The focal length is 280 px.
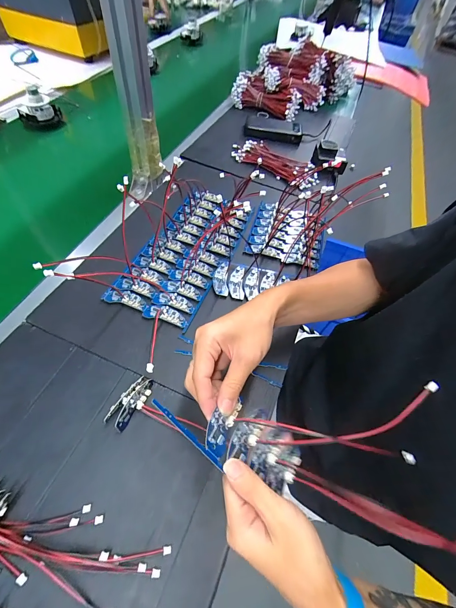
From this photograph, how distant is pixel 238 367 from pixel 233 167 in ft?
1.766

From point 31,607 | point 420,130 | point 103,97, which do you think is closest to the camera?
point 31,607

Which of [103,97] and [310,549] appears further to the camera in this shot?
[103,97]

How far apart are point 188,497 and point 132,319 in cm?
23.8

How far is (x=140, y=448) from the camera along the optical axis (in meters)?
0.316

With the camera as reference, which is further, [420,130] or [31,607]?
[420,130]

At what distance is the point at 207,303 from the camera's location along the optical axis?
0.431m

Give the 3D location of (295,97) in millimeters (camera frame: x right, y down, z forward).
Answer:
(196, -604, 804)

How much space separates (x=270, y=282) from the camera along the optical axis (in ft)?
1.502

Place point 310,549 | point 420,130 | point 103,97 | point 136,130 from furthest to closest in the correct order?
1. point 420,130
2. point 103,97
3. point 136,130
4. point 310,549

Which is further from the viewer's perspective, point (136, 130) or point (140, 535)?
point (136, 130)

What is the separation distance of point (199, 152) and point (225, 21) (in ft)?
4.568

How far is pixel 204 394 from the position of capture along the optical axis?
0.260 m

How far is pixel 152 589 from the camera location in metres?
0.255

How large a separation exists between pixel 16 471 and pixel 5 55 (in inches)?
48.21

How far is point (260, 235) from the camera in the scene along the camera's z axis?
0.525 metres

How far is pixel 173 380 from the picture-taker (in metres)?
0.364

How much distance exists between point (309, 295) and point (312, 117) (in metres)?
0.798

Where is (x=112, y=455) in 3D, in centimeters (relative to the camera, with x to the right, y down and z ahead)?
(-13.0, 17.0, 31.1)

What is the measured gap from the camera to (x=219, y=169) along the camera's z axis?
64.8 centimetres

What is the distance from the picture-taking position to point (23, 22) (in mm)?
898

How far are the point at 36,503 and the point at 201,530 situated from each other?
172 millimetres

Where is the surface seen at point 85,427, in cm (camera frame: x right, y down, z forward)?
(-16.7, 14.5, 32.2)
